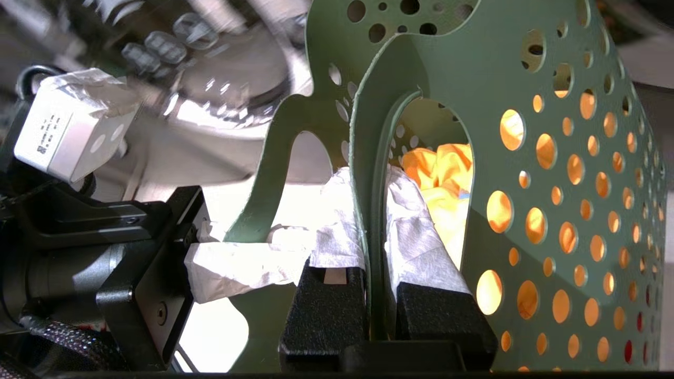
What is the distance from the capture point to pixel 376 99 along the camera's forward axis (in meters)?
0.11

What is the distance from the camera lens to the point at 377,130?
4.43 inches

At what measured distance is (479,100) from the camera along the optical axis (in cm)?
14.3
